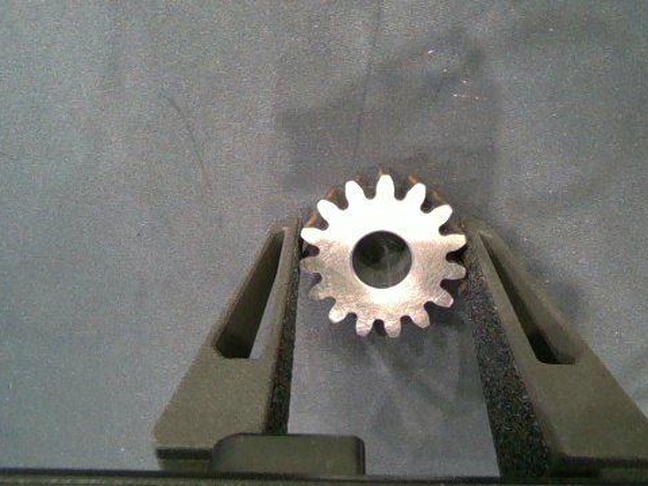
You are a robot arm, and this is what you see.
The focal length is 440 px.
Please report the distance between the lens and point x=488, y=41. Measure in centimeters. 11.6 cm
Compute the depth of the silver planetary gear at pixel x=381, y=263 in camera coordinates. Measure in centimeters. 12.7 cm
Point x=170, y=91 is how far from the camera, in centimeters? 12.8 cm
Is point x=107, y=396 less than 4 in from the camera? No
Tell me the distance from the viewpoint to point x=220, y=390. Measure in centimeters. 7.1 cm
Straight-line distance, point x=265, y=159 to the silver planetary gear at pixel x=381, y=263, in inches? 1.8 in
